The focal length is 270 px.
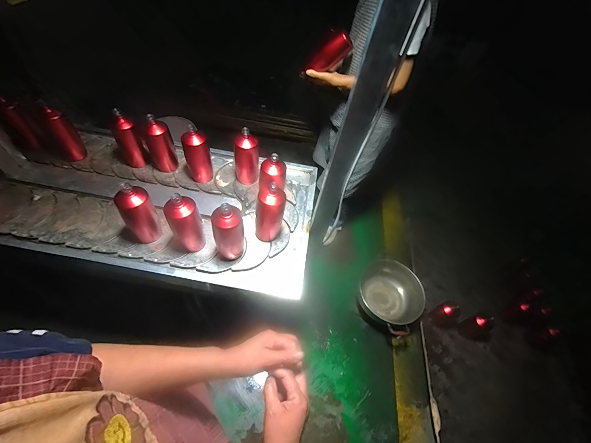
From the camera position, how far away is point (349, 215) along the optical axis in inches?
79.71

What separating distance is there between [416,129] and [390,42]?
1404mm

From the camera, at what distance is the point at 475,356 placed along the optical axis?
1307 mm

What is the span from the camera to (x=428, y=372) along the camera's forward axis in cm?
125.5

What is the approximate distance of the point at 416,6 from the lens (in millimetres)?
402

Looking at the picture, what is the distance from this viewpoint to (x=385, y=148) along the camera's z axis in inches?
70.05

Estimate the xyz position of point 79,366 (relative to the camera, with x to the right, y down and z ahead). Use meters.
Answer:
(-0.166, 0.112, 0.209)

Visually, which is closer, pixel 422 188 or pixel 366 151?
pixel 366 151

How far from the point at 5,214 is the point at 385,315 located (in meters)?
1.53

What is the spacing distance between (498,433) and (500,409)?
99 mm

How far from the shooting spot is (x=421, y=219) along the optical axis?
168.2 centimetres

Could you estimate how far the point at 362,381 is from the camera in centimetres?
127.2

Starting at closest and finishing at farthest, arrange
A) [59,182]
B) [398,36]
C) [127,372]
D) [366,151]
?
[127,372] < [398,36] < [59,182] < [366,151]

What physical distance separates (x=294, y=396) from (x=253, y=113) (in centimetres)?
203.2

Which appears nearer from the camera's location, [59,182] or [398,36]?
[398,36]

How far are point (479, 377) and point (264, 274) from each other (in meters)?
1.20

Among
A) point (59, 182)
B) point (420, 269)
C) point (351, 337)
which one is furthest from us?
point (420, 269)

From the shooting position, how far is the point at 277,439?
371mm

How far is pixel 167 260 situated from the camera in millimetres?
786

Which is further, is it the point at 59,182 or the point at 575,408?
the point at 575,408

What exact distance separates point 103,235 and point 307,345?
3.328 ft

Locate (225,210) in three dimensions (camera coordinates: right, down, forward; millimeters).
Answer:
(-177, -29, 684)

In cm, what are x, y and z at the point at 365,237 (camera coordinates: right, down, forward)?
(49.9, 11.4, 194.9)
